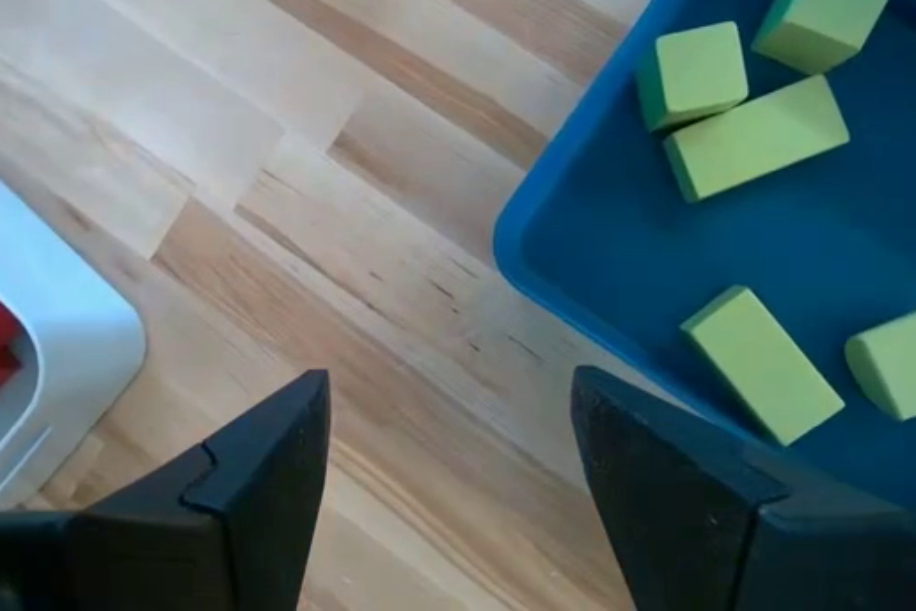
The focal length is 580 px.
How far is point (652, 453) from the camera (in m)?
0.077
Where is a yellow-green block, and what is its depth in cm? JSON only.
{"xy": [741, 338], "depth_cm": 23.1}
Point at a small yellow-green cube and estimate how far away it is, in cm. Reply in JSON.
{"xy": [902, 356], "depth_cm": 22.2}
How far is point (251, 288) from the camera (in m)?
0.272
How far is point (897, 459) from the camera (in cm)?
24.1
